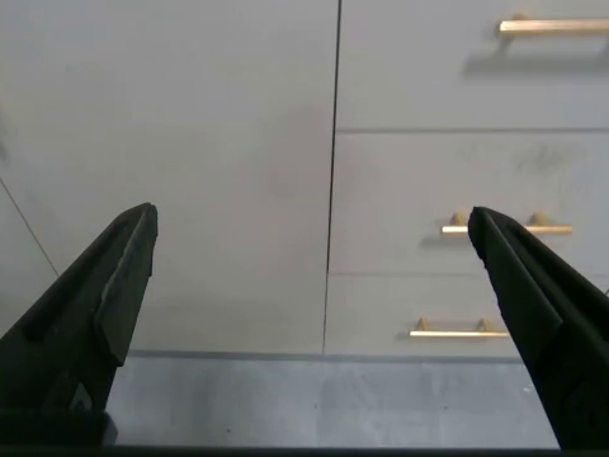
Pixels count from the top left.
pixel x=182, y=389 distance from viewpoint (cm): 71.9
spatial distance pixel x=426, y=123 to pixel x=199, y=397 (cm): 58.9
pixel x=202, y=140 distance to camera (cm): 38.2
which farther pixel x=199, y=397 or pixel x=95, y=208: pixel x=199, y=397
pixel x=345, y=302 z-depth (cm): 55.4
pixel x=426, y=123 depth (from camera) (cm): 36.9
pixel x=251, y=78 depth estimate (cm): 34.1
